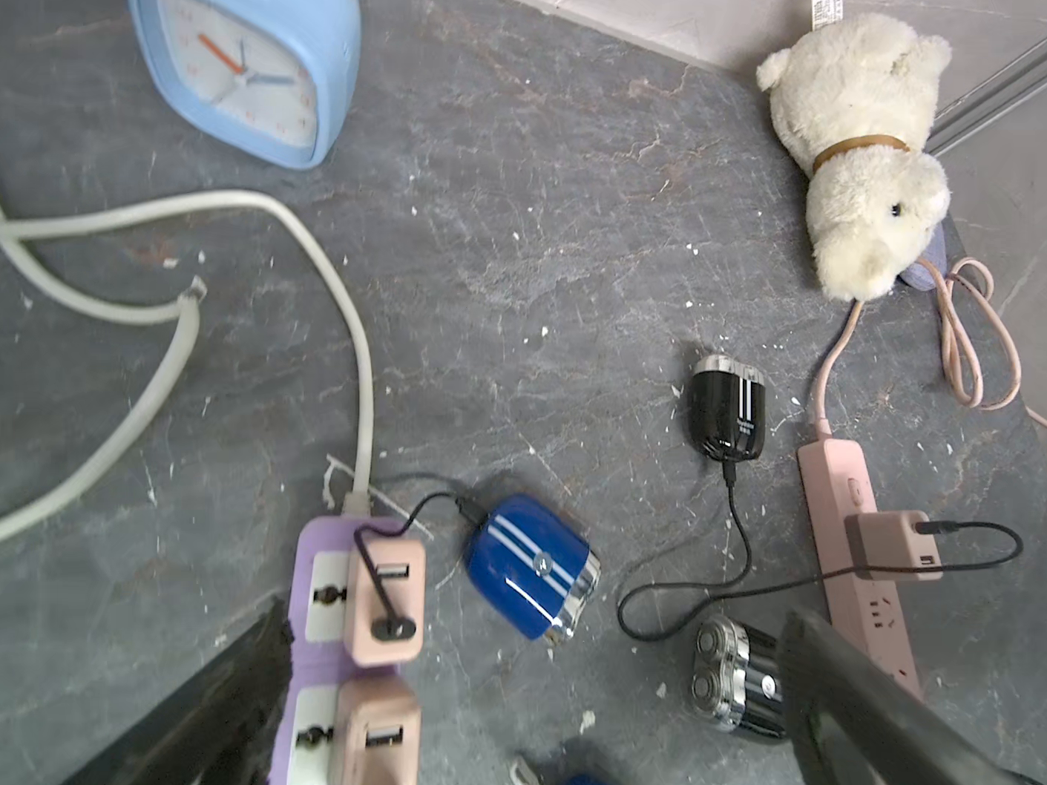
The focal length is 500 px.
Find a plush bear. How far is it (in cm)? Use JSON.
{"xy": [858, 94], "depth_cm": 46.1}
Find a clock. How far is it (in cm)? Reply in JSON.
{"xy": [245, 48], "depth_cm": 24.6}
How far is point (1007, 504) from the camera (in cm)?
50.3
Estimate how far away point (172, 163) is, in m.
0.28
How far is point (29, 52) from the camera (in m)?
0.27
